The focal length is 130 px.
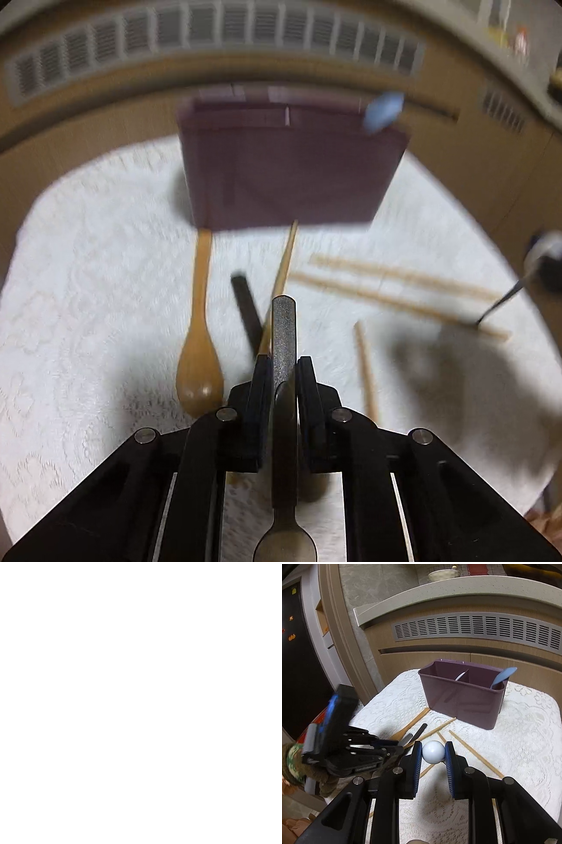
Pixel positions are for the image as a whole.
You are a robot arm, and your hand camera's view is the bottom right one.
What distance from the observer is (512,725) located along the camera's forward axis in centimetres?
24.1

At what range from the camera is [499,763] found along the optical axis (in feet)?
0.63

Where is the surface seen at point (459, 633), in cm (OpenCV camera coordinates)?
(10.7, -21.3, 34.3)

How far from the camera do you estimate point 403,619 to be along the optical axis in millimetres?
413

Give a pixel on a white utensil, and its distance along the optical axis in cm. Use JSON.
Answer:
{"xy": [461, 675], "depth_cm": 27.5}

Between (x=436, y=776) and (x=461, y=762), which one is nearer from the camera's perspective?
(x=461, y=762)

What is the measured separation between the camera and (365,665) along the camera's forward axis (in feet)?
2.05

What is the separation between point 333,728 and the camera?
0.12 meters

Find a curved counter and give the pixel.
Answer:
(477, 585)

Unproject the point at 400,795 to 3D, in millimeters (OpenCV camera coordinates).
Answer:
(-14, 54, 65)

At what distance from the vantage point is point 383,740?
0.763 ft

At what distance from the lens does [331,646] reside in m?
1.34

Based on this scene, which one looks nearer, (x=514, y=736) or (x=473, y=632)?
(x=514, y=736)

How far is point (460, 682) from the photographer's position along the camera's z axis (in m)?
0.23

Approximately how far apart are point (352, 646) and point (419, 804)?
0.65 m

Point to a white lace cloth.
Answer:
(531, 747)

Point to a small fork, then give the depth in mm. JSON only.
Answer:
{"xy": [419, 732], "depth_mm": 299}

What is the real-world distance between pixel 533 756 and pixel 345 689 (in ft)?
1.09

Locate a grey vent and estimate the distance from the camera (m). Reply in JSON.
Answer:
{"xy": [477, 628], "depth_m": 0.305}

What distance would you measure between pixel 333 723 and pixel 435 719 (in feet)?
0.77

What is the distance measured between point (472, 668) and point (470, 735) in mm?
148

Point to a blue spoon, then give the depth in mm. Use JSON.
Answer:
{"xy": [504, 675], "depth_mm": 204}

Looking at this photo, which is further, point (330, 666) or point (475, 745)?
point (330, 666)
